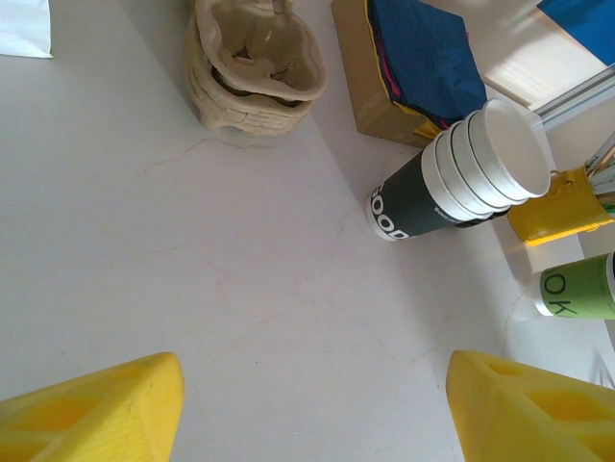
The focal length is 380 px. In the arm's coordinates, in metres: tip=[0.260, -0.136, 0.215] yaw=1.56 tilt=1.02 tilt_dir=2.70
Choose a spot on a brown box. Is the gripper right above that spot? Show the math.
Brown box: pixel (379, 117)
Spot straight below the gripper: (145, 393)
Error right in the image ≈ 0.195 m
Error up in the image ≈ 0.287 m
Image right, in the arm's axes = (cos(yaw), sin(yaw)) = (cos(1.56), sin(1.56)) = (0.011, 1.000)
Image up, in the arm's axes = (-sin(yaw), cos(yaw)) = (-1.000, 0.011)
Move = error right × image right + error up × image up = 0.195 × (0.011, 1.000) + 0.287 × (-1.000, 0.011) = (-0.285, 0.198) m
Target = tip + move = (0.260, -0.136) + (-0.285, 0.198) = (-0.025, 0.062) m
Length of the move = √((-0.285)² + 0.198²) = 0.347 m
Lined up (within 0.02 m)? 0.347 ≥ 0.02, so no
